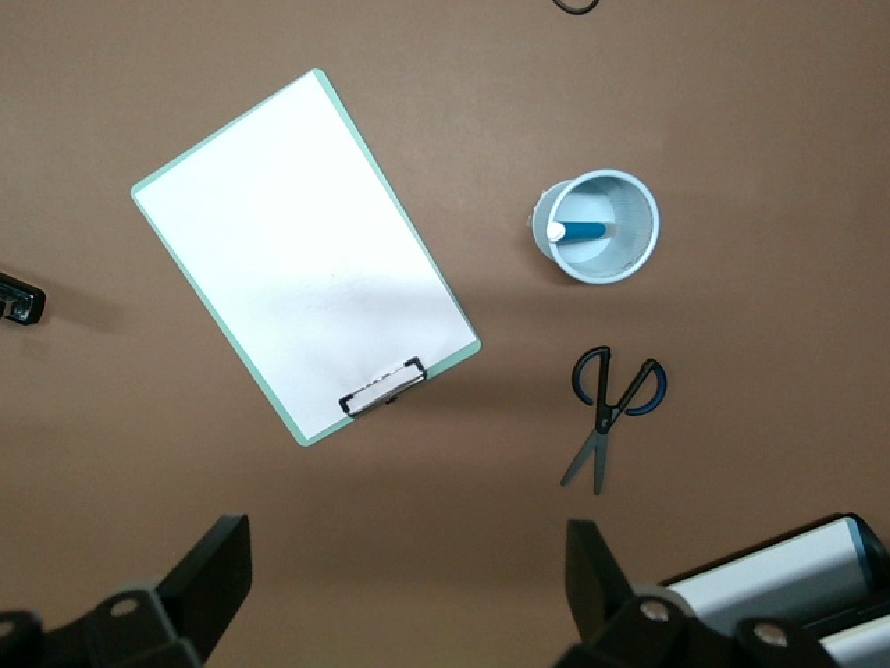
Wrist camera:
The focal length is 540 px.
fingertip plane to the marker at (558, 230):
26.0 cm
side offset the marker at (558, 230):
right 9.7 cm
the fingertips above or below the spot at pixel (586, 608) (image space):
above
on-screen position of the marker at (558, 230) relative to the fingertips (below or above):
above
